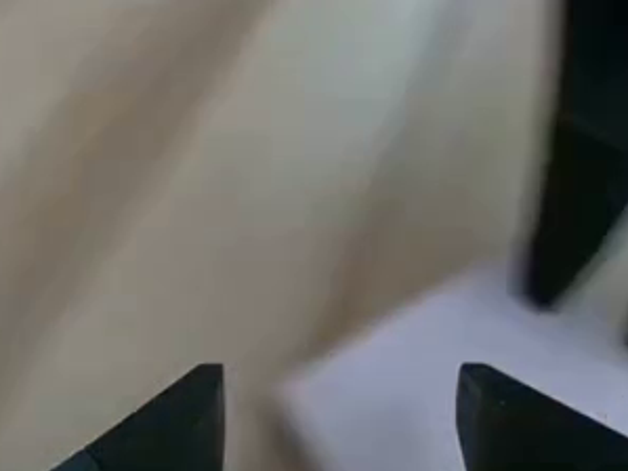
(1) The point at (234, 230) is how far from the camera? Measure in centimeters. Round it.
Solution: 14
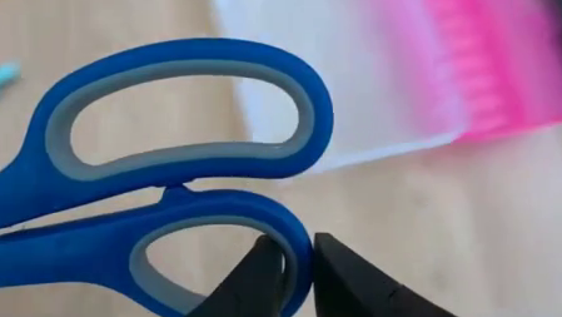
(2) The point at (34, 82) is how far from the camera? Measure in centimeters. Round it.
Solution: 19
